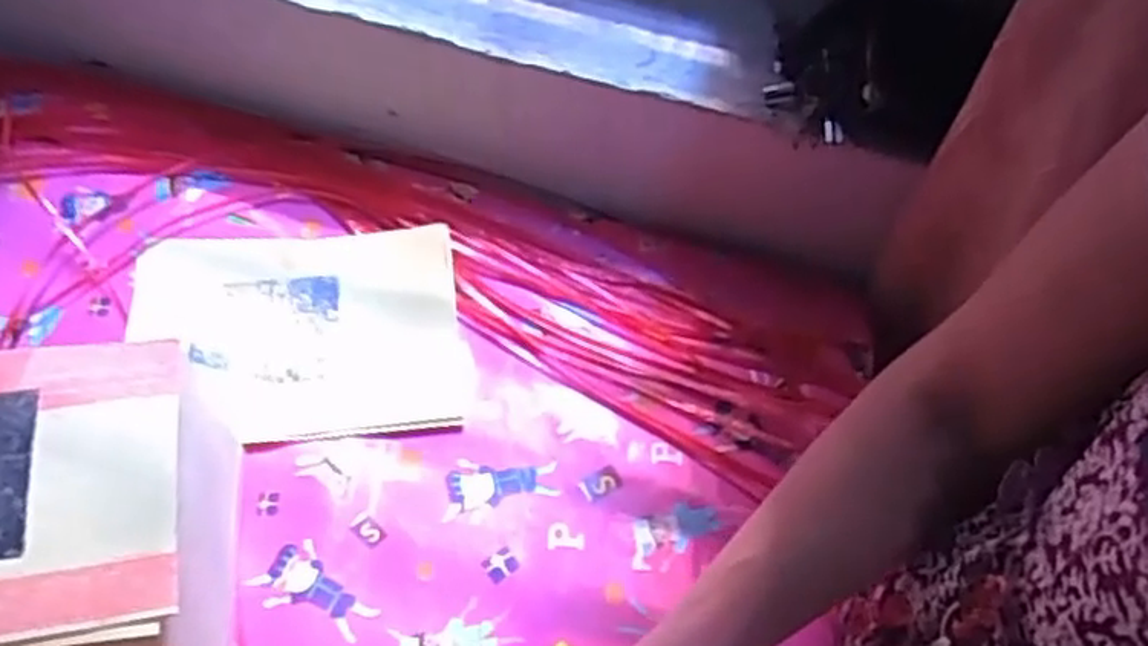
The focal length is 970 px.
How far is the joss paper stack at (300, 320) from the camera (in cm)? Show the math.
Endpoints: (126, 341), (458, 322)
Actual span ~ 24.5 cm
Apparent span = sqrt((458 - 126)**2 + (341 - 322)**2) = 333 px
Depth = focal length * actual span / apparent span = 970 * 24.5 / 333 = 71.4 cm
